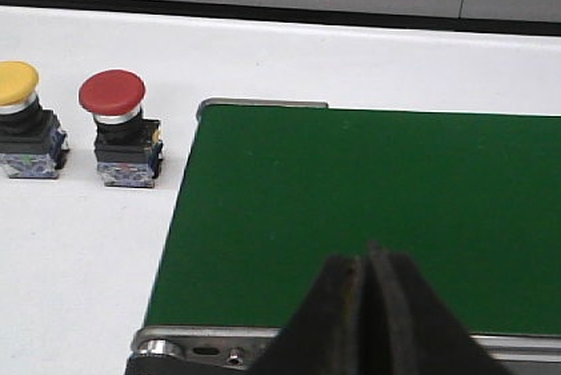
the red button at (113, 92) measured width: 3.8 cm.
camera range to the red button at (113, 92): 39.8 cm.
